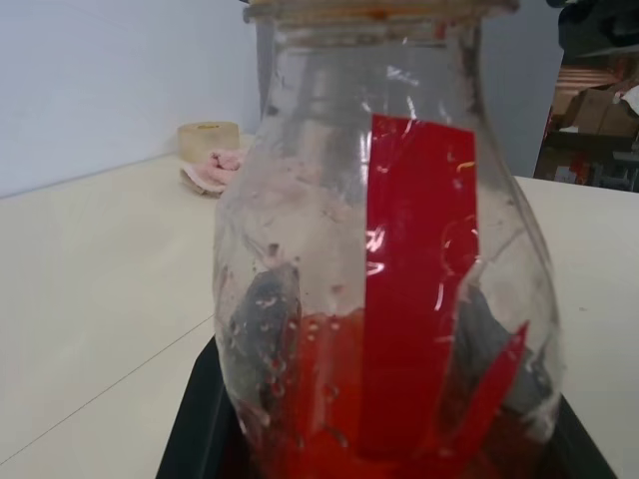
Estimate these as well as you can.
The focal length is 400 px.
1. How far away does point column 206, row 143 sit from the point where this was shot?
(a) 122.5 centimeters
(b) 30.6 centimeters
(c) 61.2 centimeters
c
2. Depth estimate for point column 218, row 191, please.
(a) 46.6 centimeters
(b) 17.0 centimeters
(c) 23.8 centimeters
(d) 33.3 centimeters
a
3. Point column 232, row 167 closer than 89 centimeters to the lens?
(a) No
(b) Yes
b
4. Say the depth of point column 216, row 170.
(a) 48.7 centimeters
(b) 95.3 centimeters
a
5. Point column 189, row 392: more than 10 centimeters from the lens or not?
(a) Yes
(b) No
b
